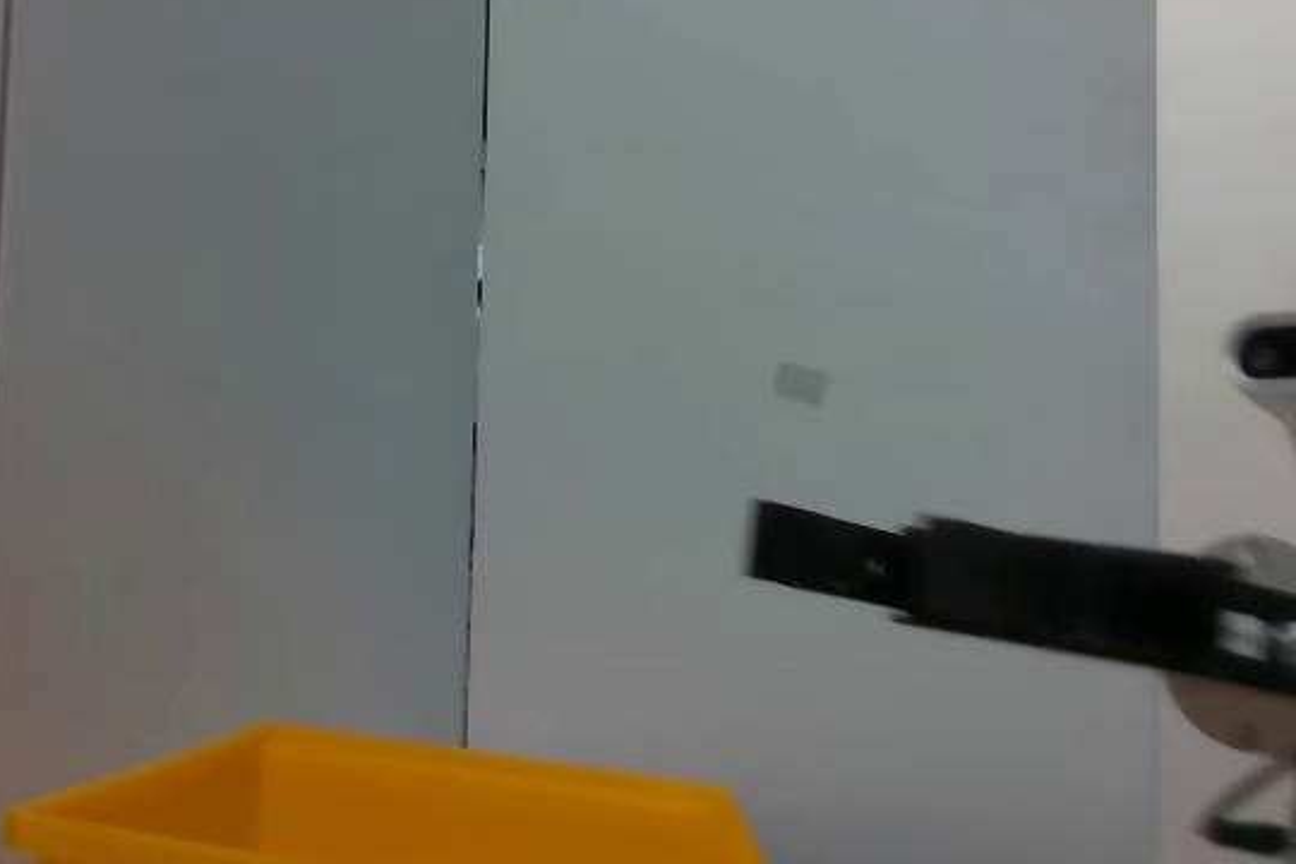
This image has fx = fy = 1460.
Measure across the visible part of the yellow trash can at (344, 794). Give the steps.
Real size ≈ 21.3 cm
Endpoints: (63, 794), (726, 794)
Size in the image = 726 − 63 = 663 px
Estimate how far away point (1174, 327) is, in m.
1.434
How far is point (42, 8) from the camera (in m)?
0.571
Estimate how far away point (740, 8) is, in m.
0.905
